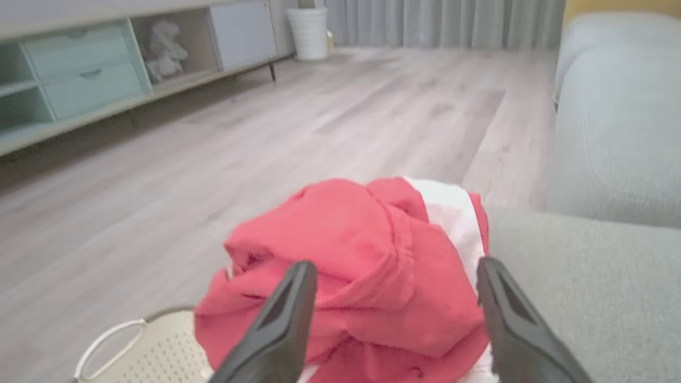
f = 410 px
the garment at (359, 286) depth value: 16.9 cm
straight-line distance the spot at (111, 96) to the garment at (359, 286): 199.1 cm
nearer item, the spot at (350, 137) vs the spot at (507, 365): the spot at (507, 365)
point-to-point distance the spot at (441, 107)–the spot at (445, 270): 193.2 cm
viewer distance to the spot at (441, 107): 203.4 cm
estimated depth of the spot at (445, 270): 21.4 cm
